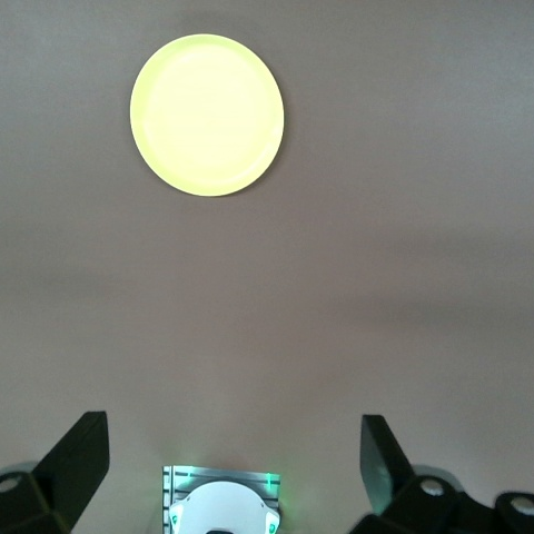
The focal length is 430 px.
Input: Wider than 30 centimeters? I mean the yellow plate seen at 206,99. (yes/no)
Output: No.
